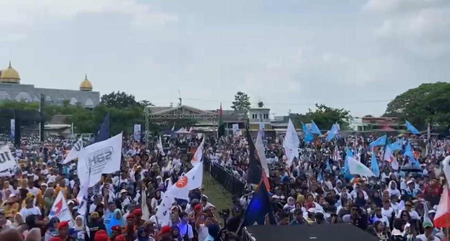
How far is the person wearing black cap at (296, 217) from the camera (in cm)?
996.9
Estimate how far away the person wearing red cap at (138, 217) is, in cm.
926.6
